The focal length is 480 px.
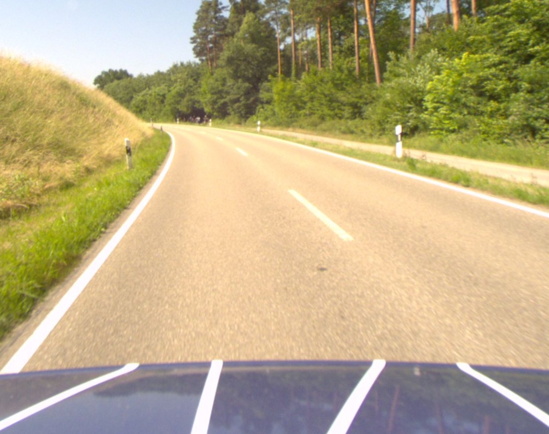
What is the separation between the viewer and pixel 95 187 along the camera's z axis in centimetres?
1137

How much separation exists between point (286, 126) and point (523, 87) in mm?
41429

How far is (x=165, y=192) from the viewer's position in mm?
10713

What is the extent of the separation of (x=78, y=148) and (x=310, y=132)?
111 ft

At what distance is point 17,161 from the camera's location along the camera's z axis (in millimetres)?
9668

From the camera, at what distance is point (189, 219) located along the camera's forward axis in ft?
26.1

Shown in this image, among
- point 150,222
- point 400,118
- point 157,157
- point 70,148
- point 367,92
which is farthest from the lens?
point 367,92

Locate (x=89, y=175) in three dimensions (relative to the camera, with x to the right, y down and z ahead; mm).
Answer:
(-5349, -1152, 13235)

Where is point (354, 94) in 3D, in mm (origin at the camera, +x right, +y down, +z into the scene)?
(6960, -11030, 42753)

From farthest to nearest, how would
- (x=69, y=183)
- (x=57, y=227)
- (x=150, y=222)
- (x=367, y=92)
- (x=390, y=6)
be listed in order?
(x=390, y=6)
(x=367, y=92)
(x=69, y=183)
(x=150, y=222)
(x=57, y=227)

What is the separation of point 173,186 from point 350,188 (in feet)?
13.7

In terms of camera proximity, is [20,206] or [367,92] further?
[367,92]

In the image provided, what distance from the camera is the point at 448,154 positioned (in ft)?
75.9

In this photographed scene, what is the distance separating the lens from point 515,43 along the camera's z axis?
20169 millimetres

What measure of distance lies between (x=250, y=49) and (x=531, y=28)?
51154 millimetres

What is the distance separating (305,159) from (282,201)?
7995mm

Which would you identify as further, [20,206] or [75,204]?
[75,204]

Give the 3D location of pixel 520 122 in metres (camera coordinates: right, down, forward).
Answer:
(9.03, -3.64, 18.74)

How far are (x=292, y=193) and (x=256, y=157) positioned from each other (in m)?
8.85

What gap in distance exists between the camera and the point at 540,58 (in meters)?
20.2

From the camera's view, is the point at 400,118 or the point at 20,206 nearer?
the point at 20,206

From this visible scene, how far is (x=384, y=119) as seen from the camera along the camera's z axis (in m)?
32.2

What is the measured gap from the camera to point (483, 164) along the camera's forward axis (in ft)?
65.5
